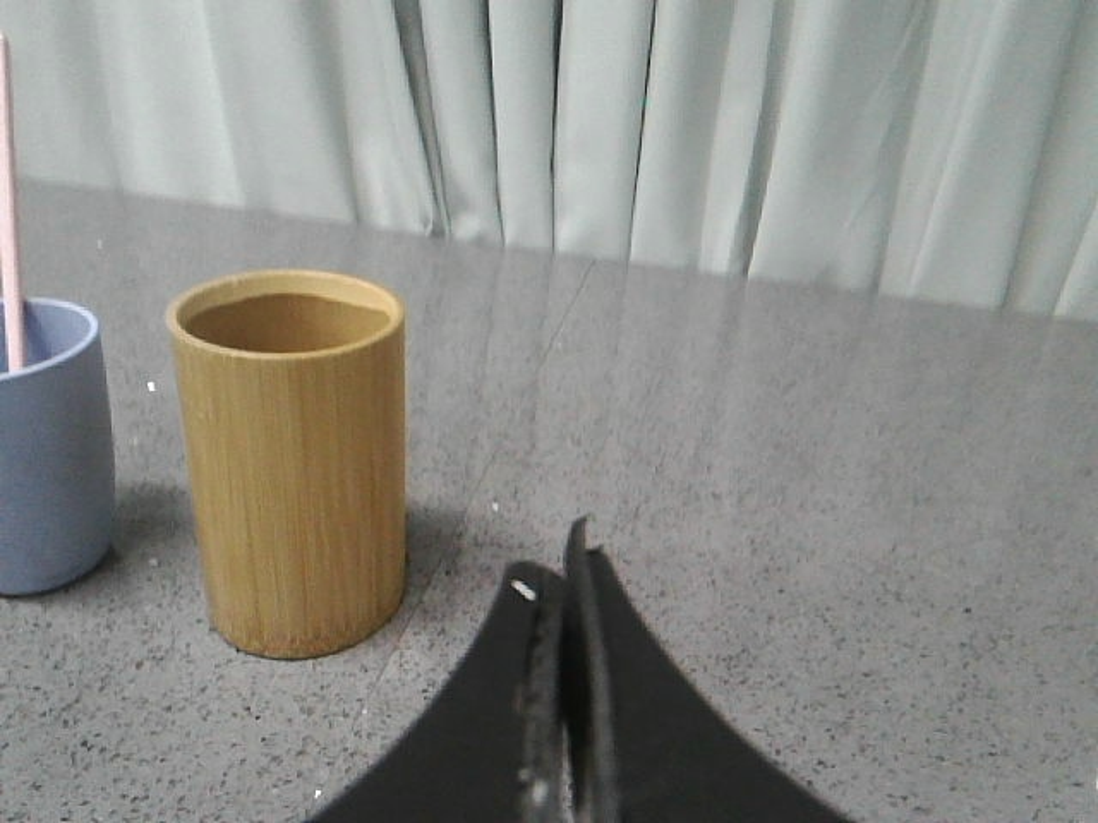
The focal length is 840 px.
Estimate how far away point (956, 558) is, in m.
0.41
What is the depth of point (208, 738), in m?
0.30
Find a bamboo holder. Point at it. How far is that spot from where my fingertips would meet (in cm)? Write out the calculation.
Where the fingertips would meet: pixel (565, 623), depth ≈ 11.7 cm
Bamboo holder: pixel (268, 378), depth ≈ 27.5 cm
Forward = object depth - fingertip depth = 27.5 - 11.7 = 15.8 cm
Right of the fingertips ≈ -9.2 cm
Down from the fingertips ≈ -3.6 cm
Distance = √(forward² + right² + down²) = √(15.8² + (-9.2)² + (-3.6)²) = 18.6 cm
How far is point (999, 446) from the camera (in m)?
0.52
